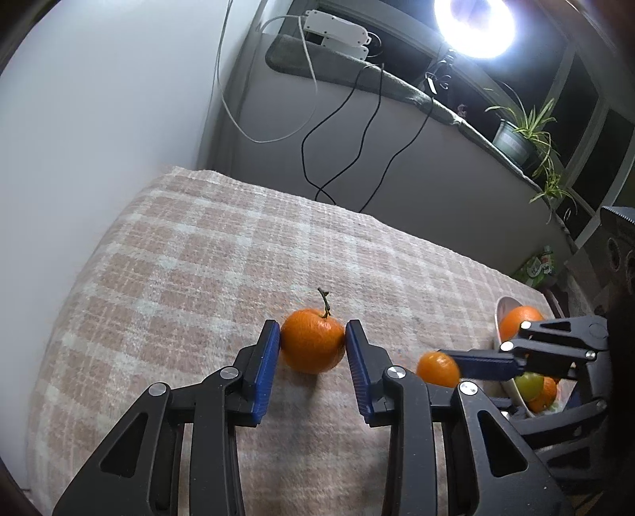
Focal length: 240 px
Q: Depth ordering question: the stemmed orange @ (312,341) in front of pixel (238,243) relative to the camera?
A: yes
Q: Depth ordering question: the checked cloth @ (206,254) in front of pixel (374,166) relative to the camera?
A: yes
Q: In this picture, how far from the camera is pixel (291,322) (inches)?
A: Somewhere near 4.8 in.
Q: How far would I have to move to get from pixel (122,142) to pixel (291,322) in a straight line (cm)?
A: Just about 19.9 cm.
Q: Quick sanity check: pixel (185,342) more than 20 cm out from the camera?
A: no
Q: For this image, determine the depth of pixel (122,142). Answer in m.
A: The depth is 0.139 m.
